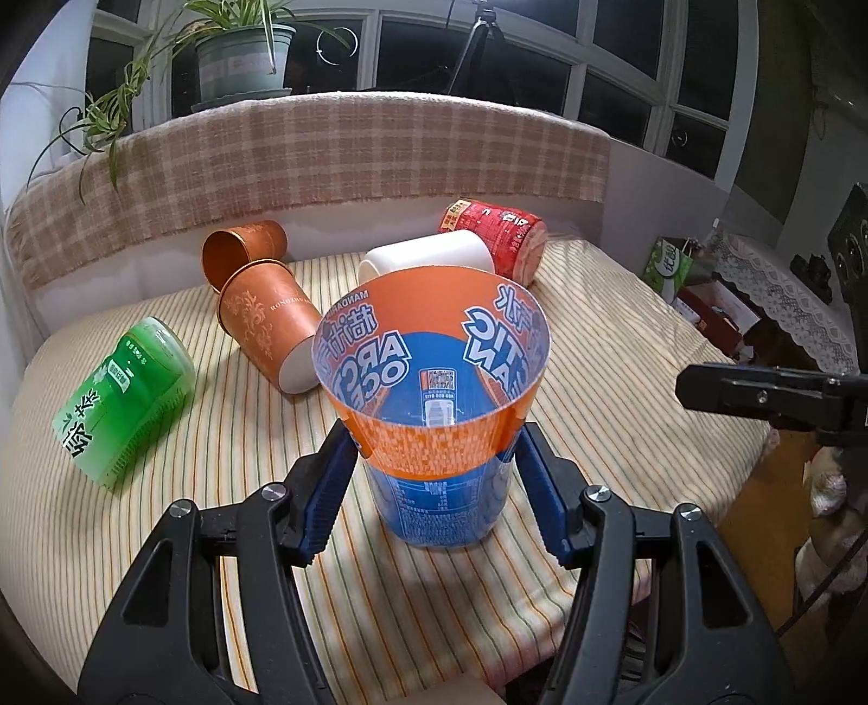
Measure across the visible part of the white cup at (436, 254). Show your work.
Real size ≈ 10.3 cm
Endpoints: (361, 261), (488, 250)
Apparent size = √((488 − 361)² + (261 − 250)²) = 127 px
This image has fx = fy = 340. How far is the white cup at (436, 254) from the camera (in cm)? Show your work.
Distance = focal length × real size ÷ apparent size = 340 × 10.3 ÷ 127 = 27.6 cm
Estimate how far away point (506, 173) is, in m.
0.410
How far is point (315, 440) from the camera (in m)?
0.192
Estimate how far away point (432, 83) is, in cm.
89.2
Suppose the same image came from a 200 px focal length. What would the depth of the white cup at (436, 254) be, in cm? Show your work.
Distance = focal length × real size ÷ apparent size = 200 × 10.3 ÷ 127 = 16.2 cm
